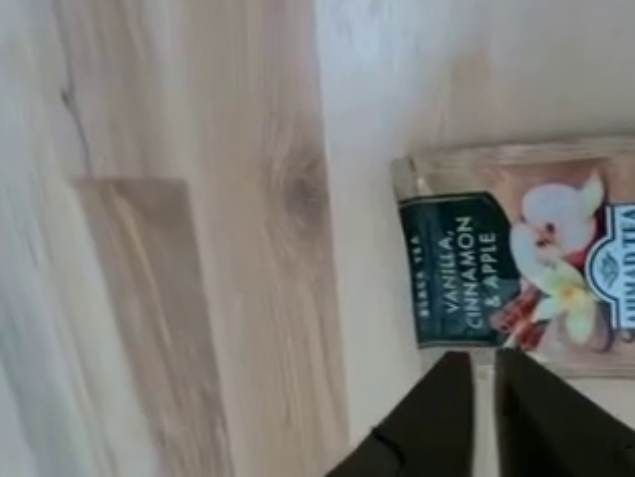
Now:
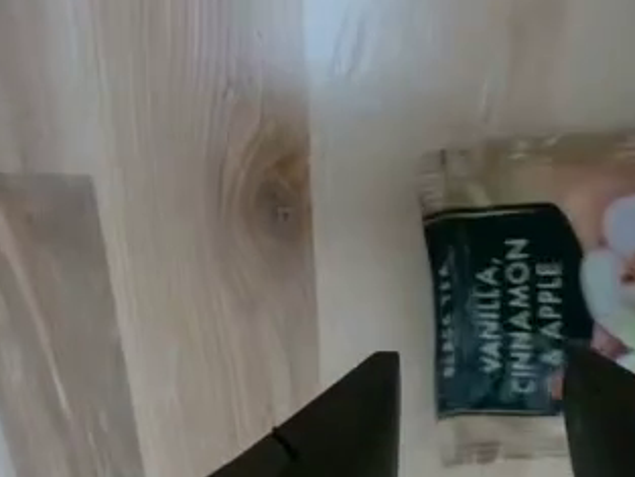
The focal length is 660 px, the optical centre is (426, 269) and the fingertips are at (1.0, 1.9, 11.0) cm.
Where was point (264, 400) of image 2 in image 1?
[302, 334]
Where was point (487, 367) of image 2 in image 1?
[449, 309]
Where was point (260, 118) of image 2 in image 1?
[293, 136]
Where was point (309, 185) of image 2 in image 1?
[327, 182]
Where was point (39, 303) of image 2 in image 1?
[152, 268]
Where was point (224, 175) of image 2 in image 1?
[271, 175]
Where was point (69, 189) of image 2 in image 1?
[172, 188]
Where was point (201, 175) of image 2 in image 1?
[257, 175]
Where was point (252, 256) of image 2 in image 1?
[290, 232]
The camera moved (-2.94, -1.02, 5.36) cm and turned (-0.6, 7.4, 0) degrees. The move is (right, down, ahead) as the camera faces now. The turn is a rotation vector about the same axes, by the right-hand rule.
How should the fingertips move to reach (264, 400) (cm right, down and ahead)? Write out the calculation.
Same point in image 1: (302, 334)
Lens distortion: small
With the camera's turn undone = (302, 334) rotated by (0.6, -7.4, 0) degrees = (211, 329)
Shift in y = 329 − 400 = -71 px
Pixels from centre = 329 − 269 = 60 px
Depth = (focal length × move down − pixels from centre × move ahead) ÷ shift = (660 × (-1.02) − 60 × 5.36) ÷ (-71) = (-673.2 − 321.6) ÷ (-71) = -994.8 ÷ (-71) = 14.0 cm
Right of the camera = (x − centre x) × depth ÷ focal length = (264 − 426) × 14.0 ÷ 660 = -3.4 cm
Down from the camera = (y − centre y) × depth ÷ focal length = (400 − 269) × 14.0 ÷ 660 = 2.8 cm
From the fingertips = (right, down, depth) − fingertips = (-3.4, 2.8, 14.0) − (1.0, 1.9, 11.0) = (-4.4, 0.9, 3.0) cm
Would the fingertips close on that exact spot? no
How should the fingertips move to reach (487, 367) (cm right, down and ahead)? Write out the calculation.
Same point in image 1: (449, 309)
Lens distortion: small
With the camera's turn undone = (449, 309) rotated by (0.6, -7.4, 0) degrees = (364, 302)
Shift in x = 364 − 487 = -123 px
Pixels from centre = 364 − 426 = -62 px
Depth = (focal length × move right − pixels from centre × move ahead) ÷ shift = (660 × (-2.94) − (-62) × 5.36) ÷ (-123) = (-1940.4 − (-332.32)) ÷ (-123) = -1608.08 ÷ (-123) = 13.1 cm
Right of the camera = (x − centre x) × depth ÷ focal length = (487 − 426) × 13.1 ÷ 660 = 1.2 cm
Down from the camera = (y − centre y) × depth ÷ focal length = (367 − 269) × 13.1 ÷ 660 = 1.9 cm
From the fingertips = (right, down, depth) − fingertips = (1.2, 1.9, 13.1) − (1.0, 1.9, 11.0) = (0.2, 0.0, 2.1) cm
Would the fingertips close on that exact spot? no
